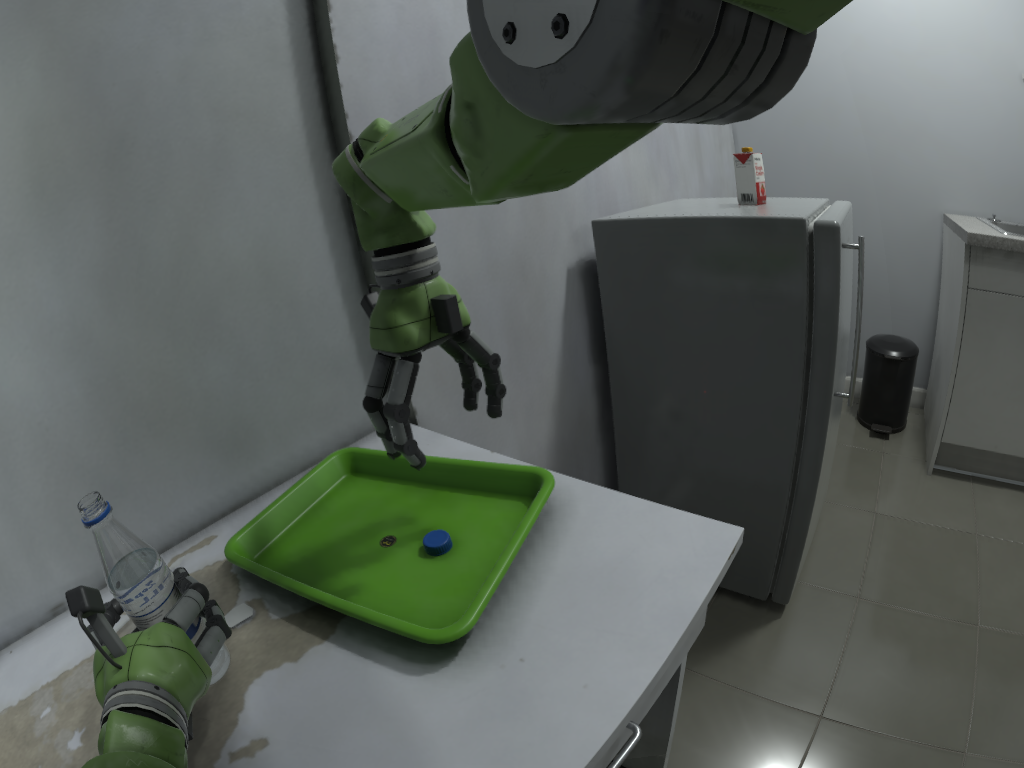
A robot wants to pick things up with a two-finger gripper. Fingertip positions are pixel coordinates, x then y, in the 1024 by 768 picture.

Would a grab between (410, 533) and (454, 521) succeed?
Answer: No

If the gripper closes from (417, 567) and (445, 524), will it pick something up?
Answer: Yes

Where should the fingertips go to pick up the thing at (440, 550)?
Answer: [[416, 554], [461, 539]]

